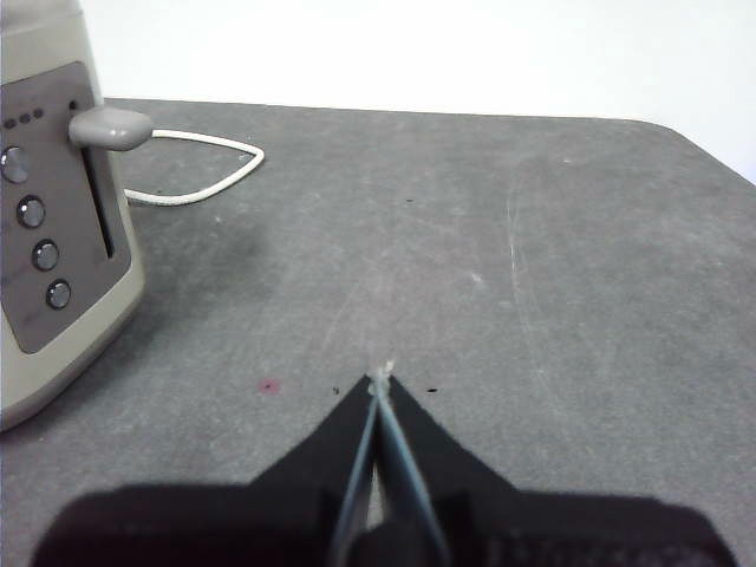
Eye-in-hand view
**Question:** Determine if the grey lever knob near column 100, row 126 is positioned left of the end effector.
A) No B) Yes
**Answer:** B) Yes

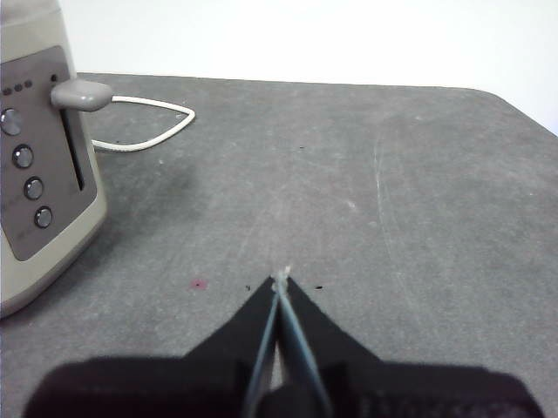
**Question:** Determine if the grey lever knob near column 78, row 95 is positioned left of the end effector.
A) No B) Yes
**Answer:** B) Yes

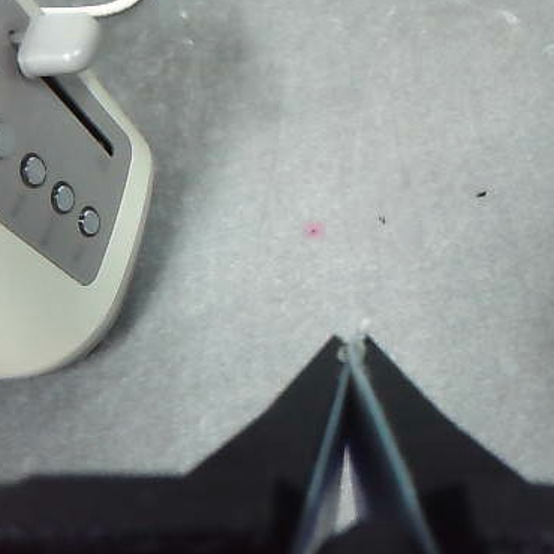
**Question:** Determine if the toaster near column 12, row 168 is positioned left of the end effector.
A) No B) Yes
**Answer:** B) Yes

